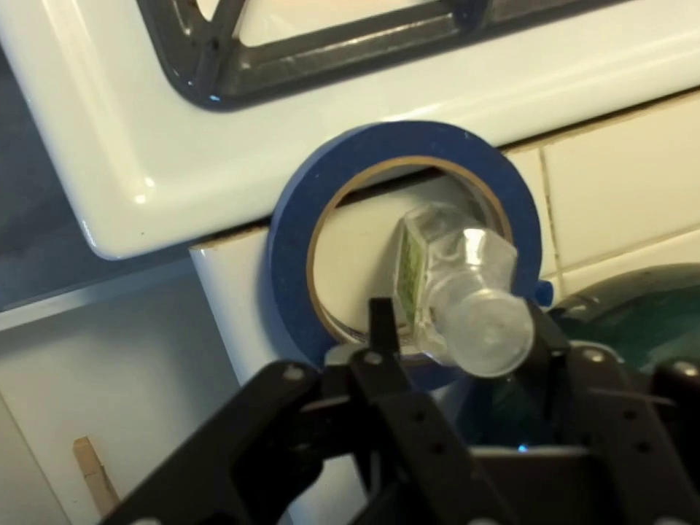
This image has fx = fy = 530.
Please compute the straight-line distance between pixel x=382, y=478 and pixel x=563, y=254.
A: 3.8 inches B: 2.1 inches C: 6.9 inches D: 1.1 inches
C: 6.9 inches
Please compute the straight-line distance between pixel x=469, y=425 and pixel x=616, y=75.
A: 3.4 inches B: 6.3 inches
B: 6.3 inches
Please compute the straight-line distance between pixel x=219, y=144 and pixel x=668, y=406.
A: 21.6 inches B: 12.0 inches C: 39.2 inches D: 6.6 inches
D: 6.6 inches
what depth is pixel x=219, y=144 at
A: 8.1 inches B: 14.9 inches
A: 8.1 inches
Does pixel x=668, y=406 fall at a range of less than 2 inches from the camera?
A: No B: Yes
A: No
What is the distance between the camera and pixel x=616, y=75?
A: 6.2 inches B: 12.8 inches C: 18.3 inches D: 8.9 inches
D: 8.9 inches
Estimate depth: pixel x=382, y=478.
A: 8.0 inches B: 4.0 inches
B: 4.0 inches
